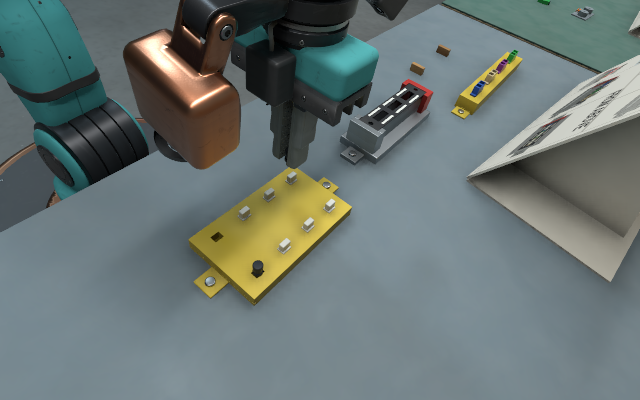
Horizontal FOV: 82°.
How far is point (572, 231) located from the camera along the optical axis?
450 mm

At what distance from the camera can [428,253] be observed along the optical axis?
40.2 cm

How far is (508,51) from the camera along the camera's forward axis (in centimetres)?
75.9

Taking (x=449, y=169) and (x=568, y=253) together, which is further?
(x=449, y=169)

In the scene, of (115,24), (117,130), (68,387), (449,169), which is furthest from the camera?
(115,24)

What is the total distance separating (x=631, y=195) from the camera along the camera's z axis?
0.43 m

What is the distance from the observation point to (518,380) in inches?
12.87

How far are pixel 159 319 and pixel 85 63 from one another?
17.41 inches

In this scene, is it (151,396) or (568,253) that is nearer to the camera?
(151,396)

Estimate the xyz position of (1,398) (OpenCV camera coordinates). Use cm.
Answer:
(-22.9, 14.3, 26.6)

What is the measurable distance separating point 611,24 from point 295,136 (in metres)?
1.07

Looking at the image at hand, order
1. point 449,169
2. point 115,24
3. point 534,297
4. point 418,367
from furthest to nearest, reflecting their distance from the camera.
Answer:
point 115,24 → point 449,169 → point 534,297 → point 418,367

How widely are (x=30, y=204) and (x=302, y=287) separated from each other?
736 millimetres

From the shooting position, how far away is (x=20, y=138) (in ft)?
4.82

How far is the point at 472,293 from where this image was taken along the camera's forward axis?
0.38 meters

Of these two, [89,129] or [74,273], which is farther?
[89,129]

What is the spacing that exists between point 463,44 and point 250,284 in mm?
673

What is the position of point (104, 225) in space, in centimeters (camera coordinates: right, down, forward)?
(-21.5, 2.5, 36.7)

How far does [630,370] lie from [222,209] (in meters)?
0.43

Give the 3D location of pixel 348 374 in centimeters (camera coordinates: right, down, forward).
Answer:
(2.4, 14.7, 31.0)

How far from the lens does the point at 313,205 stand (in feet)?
1.32

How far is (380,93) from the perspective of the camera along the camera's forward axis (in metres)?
0.59

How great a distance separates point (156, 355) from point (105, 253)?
11.5 cm
